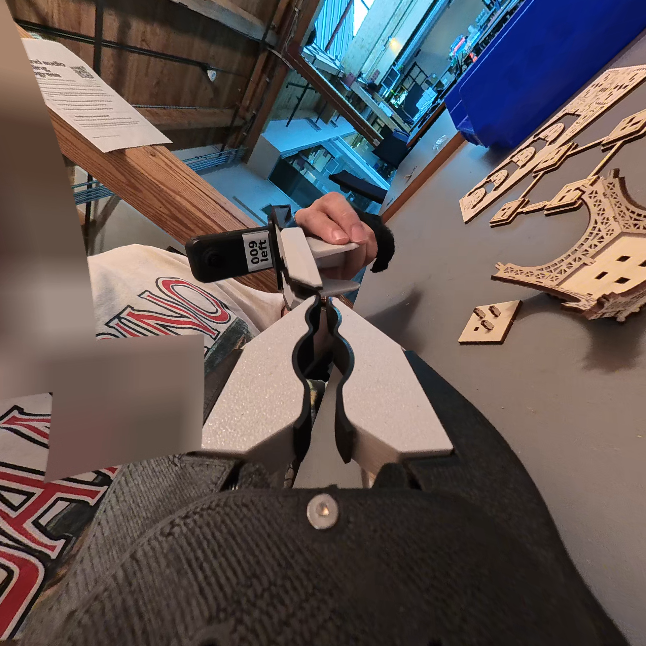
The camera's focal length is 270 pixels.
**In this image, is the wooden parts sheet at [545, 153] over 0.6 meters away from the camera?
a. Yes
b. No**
b

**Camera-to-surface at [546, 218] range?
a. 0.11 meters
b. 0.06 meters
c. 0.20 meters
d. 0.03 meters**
c

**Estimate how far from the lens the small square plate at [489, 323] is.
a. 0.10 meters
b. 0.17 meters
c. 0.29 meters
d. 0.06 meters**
b

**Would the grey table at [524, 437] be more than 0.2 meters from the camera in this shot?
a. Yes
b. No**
b

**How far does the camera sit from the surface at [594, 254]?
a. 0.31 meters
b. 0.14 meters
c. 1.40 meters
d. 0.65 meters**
b

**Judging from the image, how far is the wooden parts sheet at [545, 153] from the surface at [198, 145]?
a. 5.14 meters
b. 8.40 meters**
a

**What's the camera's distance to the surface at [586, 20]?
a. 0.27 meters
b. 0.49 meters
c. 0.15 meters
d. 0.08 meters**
a

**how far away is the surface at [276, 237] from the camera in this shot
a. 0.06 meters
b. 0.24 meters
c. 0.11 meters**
b

